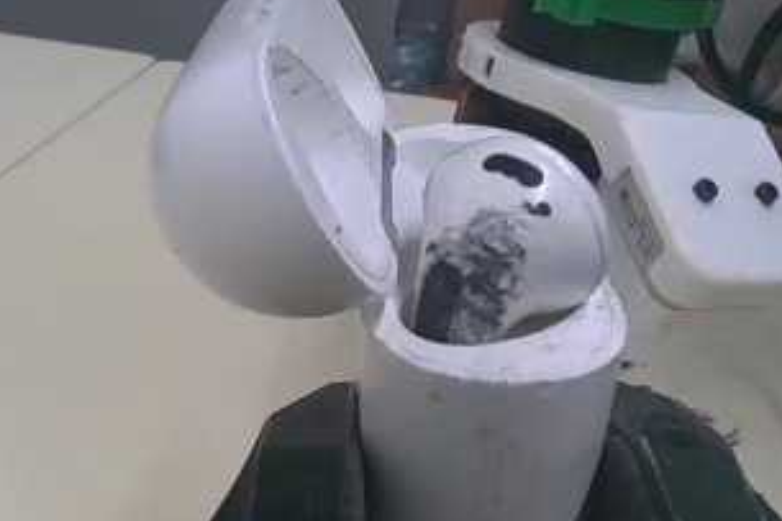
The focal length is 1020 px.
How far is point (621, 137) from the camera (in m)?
0.218
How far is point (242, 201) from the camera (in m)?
0.070
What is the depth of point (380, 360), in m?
0.074
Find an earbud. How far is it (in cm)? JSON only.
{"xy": [514, 250], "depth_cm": 7.2}
